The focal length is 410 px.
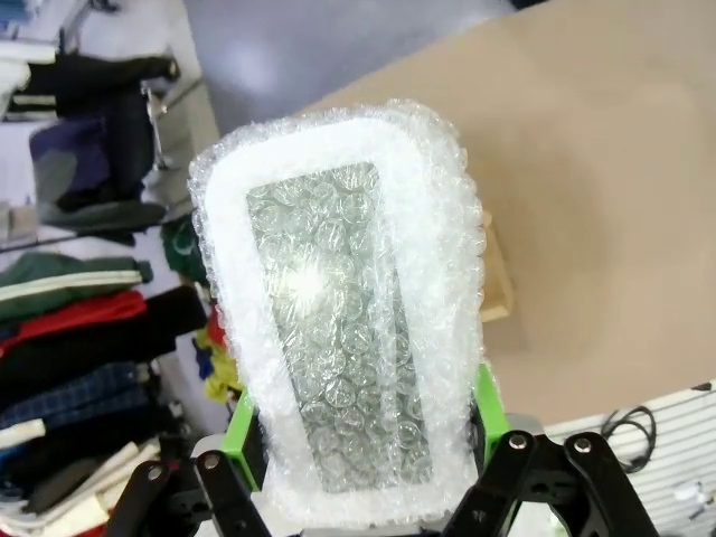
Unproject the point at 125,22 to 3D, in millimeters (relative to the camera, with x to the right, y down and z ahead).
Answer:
(-1562, -1669, 1999)

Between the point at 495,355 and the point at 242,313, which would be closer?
the point at 242,313

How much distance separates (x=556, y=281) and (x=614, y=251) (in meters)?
0.093

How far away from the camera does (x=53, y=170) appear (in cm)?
146.6

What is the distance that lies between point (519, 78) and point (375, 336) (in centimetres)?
50.4

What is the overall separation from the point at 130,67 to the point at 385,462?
2.263m

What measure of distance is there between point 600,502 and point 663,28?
23.94 inches

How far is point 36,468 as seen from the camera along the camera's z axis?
92.1 centimetres

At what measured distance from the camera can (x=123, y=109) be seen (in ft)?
4.994

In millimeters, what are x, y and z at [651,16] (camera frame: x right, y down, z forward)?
(400, -357, 372)

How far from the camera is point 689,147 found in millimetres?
397

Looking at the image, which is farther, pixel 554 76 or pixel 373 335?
pixel 554 76

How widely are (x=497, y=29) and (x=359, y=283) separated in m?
0.530

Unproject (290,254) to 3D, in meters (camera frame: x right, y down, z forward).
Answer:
(-0.021, -0.006, 0.116)

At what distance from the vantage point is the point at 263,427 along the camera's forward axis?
0.128 meters

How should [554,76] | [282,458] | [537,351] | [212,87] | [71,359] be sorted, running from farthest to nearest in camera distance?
[212,87] > [71,359] > [537,351] > [554,76] > [282,458]

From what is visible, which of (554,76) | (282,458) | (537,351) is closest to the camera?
(282,458)

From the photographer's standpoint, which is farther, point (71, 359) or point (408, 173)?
point (71, 359)

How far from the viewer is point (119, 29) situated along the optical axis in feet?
6.683

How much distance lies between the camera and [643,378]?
48.3 centimetres

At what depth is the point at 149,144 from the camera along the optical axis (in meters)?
1.537

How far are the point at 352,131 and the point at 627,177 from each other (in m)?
0.497

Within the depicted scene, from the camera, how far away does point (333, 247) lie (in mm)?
114
